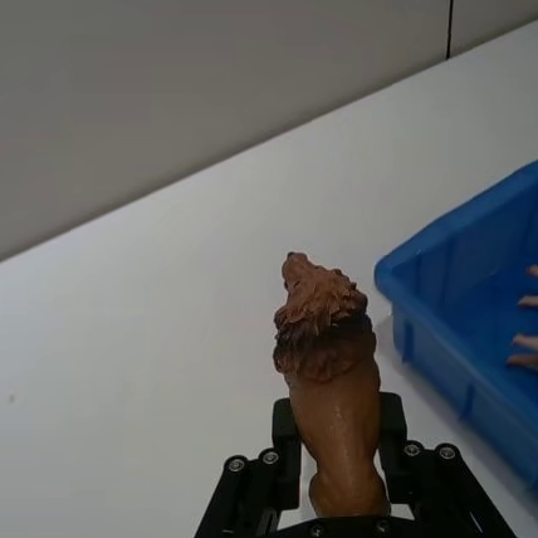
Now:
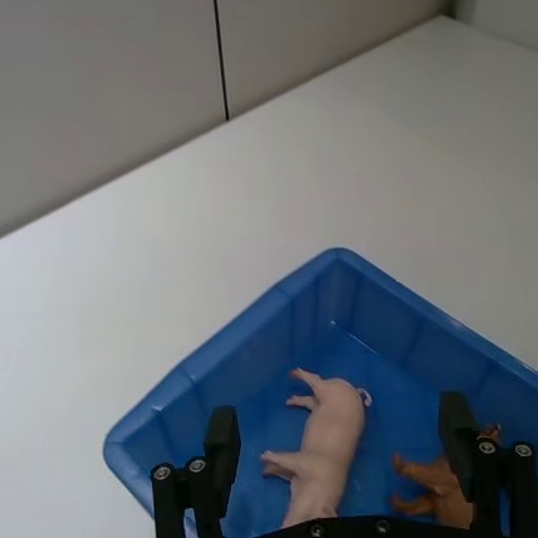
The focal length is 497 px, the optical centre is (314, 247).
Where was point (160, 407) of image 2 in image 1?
[421, 250]
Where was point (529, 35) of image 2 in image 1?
out of view
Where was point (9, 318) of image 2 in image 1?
[265, 203]
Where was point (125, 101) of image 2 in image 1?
[364, 30]
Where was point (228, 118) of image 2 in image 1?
[448, 56]
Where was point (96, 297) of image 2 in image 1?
[335, 192]
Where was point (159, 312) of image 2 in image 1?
[391, 208]
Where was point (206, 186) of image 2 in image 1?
[431, 111]
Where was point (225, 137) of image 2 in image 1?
[448, 71]
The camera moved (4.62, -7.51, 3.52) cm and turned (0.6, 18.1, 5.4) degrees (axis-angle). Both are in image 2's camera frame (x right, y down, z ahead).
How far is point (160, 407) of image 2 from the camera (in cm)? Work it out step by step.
In image 1: (421, 250)
Lens distortion: small
Corrected for the turn = (421, 250) rotated by (-0.6, -18.1, -5.4) degrees = (262, 253)
Disparity in y = 253 − 407 = -154 px
Pixels from centre = 253 − 247 = 6 px
Depth = (focal length × move down − pixels from centre × move ahead) / disparity = (497 × (-7.51) − 6 × 3.52) / (-154) = (-3732.47 − 21.12) / (-154) = -3753.59 / (-154) = 24.4 cm
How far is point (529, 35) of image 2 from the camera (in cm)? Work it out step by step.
In image 1: out of view, so can't triangulate
Depth by eye ≈ 70.5 cm
